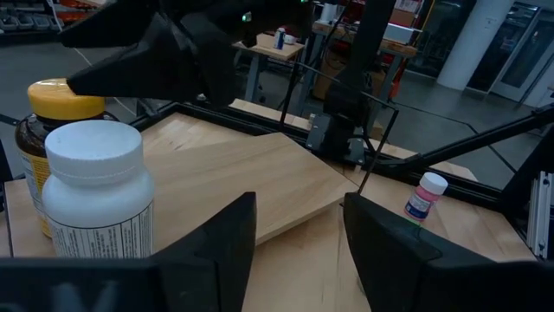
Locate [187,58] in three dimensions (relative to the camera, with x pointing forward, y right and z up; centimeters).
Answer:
(17.5, -5.7, 6.3)

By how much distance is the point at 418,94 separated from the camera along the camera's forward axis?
457.8cm

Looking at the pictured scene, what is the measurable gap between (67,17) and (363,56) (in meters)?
3.627

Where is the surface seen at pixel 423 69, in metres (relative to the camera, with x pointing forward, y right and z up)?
(5.397, 2.808, 1.716)

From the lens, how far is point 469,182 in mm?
596

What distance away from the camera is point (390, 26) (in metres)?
1.923

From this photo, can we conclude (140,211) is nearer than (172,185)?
Yes

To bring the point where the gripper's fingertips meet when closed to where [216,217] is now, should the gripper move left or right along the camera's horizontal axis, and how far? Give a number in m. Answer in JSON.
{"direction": "left", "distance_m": 0.028}

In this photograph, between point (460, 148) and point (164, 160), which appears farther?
point (460, 148)

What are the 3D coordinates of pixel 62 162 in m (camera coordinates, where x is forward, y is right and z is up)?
(0.151, -0.118, -0.002)

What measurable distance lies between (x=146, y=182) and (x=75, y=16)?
3798mm

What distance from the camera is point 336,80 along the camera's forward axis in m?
0.519

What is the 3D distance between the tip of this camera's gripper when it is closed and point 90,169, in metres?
0.124

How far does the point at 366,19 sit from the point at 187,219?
1.406 ft

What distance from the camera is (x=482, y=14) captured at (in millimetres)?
4654

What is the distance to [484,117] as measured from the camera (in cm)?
420.9

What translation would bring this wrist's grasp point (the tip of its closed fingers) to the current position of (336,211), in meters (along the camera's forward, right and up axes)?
(0.336, 0.081, -0.066)

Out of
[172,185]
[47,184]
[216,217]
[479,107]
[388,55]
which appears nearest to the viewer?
[216,217]

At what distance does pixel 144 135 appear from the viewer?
0.509 m

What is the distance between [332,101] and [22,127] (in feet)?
1.482

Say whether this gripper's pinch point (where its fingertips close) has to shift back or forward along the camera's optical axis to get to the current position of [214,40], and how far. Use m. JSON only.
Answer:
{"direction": "forward", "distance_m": 0.050}

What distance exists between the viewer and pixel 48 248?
9.39 inches

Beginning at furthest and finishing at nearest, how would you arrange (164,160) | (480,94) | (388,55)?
(480,94) → (388,55) → (164,160)

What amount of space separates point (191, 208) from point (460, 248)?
0.964 feet

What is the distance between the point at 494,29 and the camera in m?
4.680

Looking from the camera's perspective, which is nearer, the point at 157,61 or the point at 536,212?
the point at 157,61

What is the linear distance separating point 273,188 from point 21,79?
9.344ft
